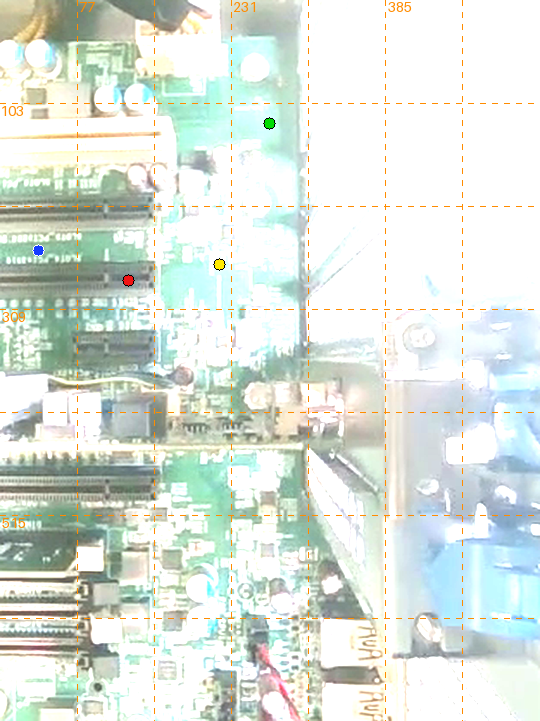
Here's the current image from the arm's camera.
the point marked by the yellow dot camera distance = 0.207 m.
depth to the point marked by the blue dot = 0.203 m.
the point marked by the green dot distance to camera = 0.207 m.
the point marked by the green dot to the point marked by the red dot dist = 0.065 m.
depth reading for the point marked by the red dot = 0.199 m.
